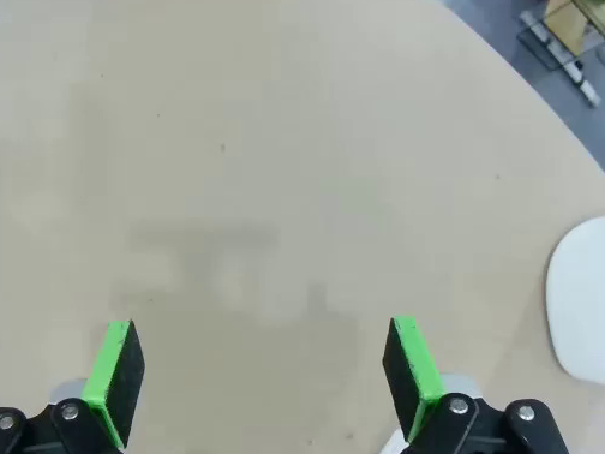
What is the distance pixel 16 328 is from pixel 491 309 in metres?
0.308

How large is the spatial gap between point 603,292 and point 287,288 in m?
0.207

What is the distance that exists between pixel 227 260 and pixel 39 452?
170 mm

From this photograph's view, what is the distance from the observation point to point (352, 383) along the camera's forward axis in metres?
0.257

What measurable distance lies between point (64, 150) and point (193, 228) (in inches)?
3.59

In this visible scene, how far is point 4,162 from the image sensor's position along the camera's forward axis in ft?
0.710

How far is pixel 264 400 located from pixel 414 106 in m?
0.213

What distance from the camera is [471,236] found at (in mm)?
286

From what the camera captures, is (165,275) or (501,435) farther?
(165,275)

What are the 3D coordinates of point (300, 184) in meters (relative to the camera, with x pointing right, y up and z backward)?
(-0.001, 0.025, -0.260)

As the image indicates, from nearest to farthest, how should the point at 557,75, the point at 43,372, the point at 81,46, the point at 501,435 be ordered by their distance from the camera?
the point at 501,435, the point at 43,372, the point at 81,46, the point at 557,75

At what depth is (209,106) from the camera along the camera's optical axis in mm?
250

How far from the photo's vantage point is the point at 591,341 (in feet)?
0.827

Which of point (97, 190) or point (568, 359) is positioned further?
point (568, 359)

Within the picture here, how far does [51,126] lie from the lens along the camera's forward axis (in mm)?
225

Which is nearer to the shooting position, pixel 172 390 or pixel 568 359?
pixel 172 390

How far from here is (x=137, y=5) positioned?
243mm

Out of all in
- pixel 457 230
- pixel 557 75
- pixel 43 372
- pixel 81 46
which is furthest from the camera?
pixel 557 75

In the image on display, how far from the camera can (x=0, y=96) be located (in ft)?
0.714

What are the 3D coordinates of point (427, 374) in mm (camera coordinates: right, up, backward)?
(33, -39, -109)

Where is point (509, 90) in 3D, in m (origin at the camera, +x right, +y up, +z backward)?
(0.164, 0.108, -0.309)

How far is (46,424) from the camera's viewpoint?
3.37 inches

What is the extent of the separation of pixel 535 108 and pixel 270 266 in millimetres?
250
